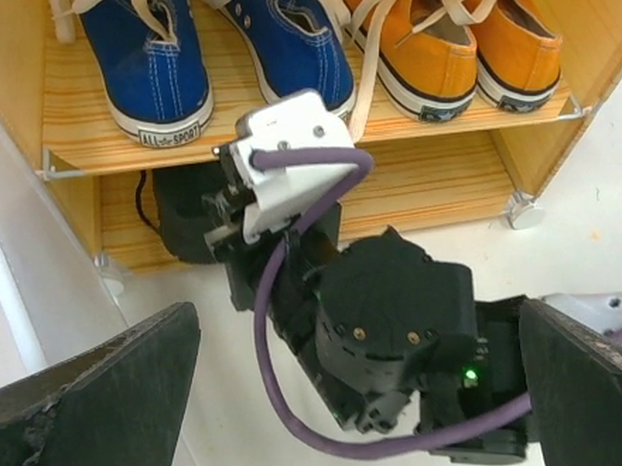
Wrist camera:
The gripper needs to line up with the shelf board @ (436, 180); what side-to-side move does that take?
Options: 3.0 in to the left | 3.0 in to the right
3.0 in to the right
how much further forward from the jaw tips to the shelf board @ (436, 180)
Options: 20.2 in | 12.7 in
12.7 in
